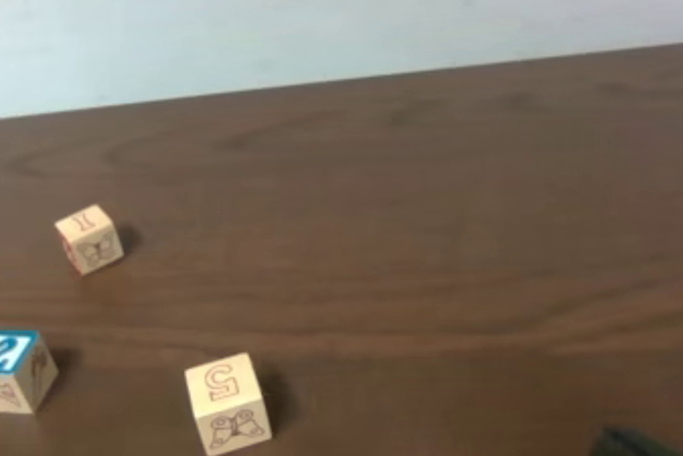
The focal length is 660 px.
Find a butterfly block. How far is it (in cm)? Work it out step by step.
Location: (88, 232)
Edges: (78, 211), (102, 267)
Size in the image = √((102 − 78)² + (267 − 211)²) = 61 px
True size ≈ 3.9 cm
Distance = focal length × true size ÷ size in the image = 660 × 3.9 ÷ 61 = 42.2 cm
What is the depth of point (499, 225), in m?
0.398
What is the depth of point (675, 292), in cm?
33.0
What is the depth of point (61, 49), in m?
0.650
